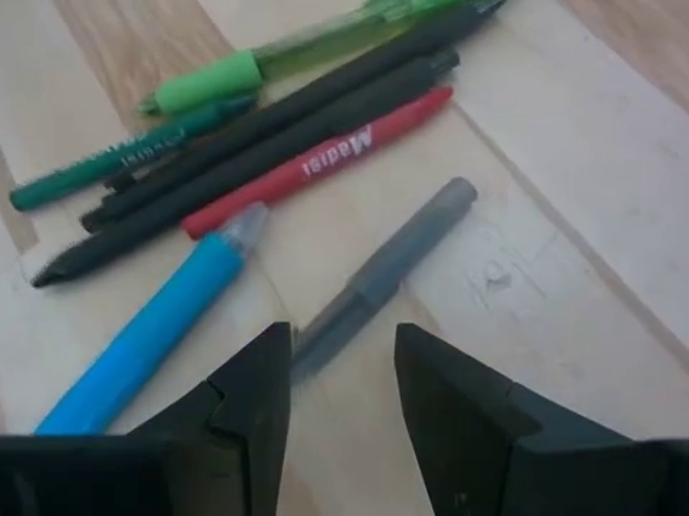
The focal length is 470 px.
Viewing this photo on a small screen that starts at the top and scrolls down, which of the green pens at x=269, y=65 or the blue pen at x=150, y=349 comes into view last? The blue pen.
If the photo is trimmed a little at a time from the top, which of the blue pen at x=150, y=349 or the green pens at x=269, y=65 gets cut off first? The green pens.
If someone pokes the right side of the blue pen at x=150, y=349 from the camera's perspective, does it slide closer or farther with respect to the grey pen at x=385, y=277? Farther.
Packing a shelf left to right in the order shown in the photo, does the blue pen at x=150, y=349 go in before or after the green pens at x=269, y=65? Before.
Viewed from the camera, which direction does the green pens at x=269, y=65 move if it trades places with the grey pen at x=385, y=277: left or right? Right.
